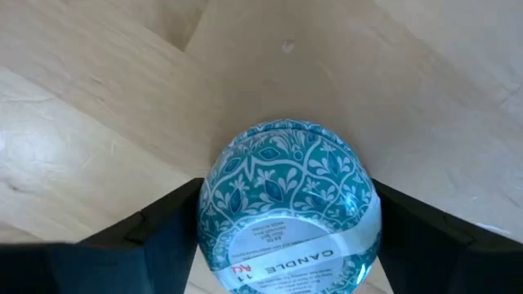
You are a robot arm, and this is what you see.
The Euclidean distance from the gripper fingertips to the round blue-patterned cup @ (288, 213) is 37 mm.
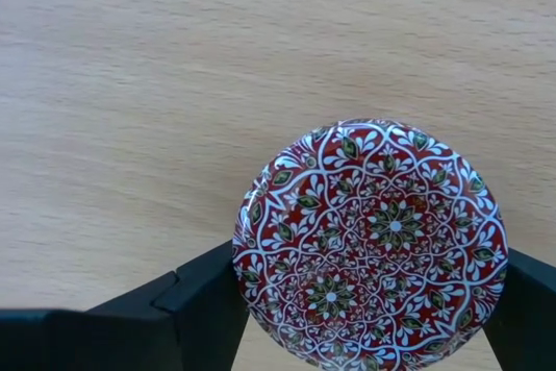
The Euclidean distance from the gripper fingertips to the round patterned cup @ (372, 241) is 39 mm.
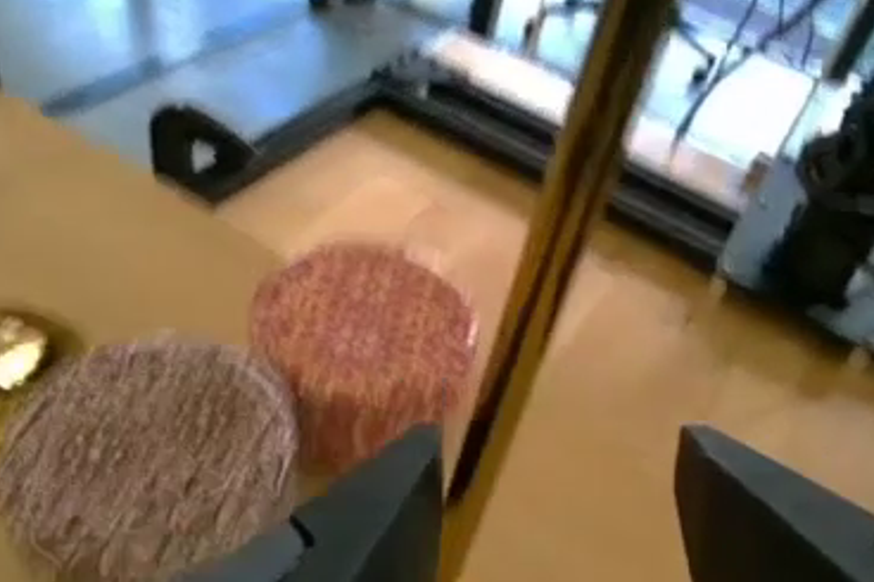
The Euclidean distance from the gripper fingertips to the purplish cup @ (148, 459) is 102 mm.
